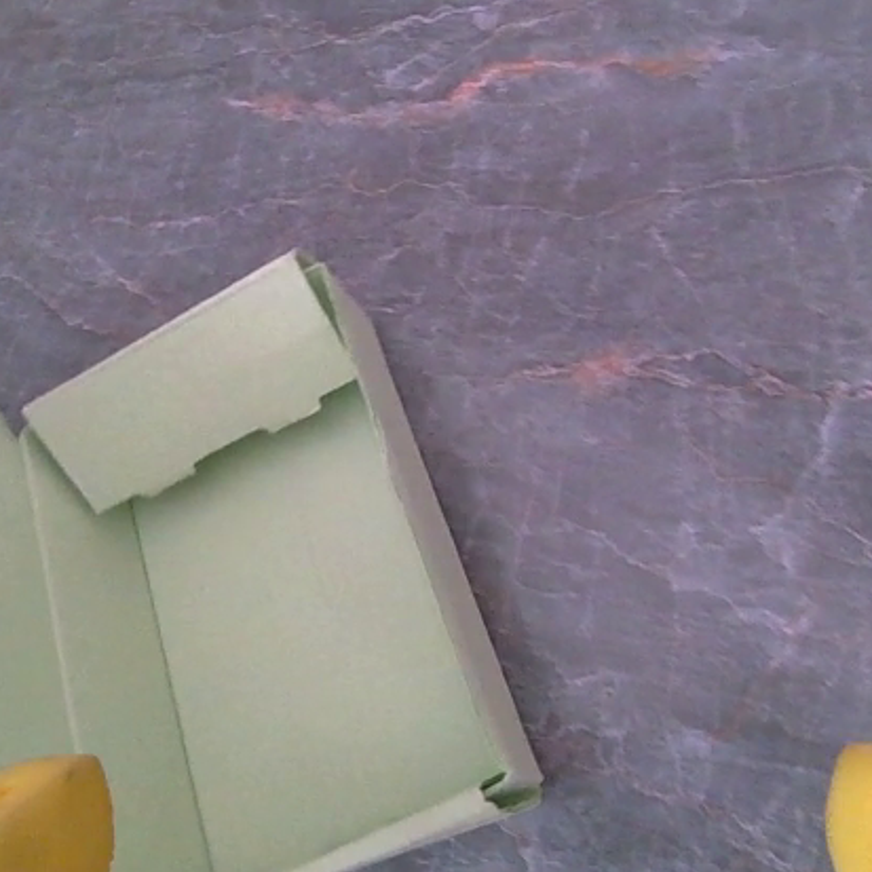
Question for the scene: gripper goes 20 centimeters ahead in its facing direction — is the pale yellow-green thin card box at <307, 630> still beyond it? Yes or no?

No

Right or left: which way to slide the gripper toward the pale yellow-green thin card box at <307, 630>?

Left

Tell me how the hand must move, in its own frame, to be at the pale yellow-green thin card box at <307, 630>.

Left: 4.6 centimeters, then down: 7.3 centimeters, then forward: 12.8 centimeters

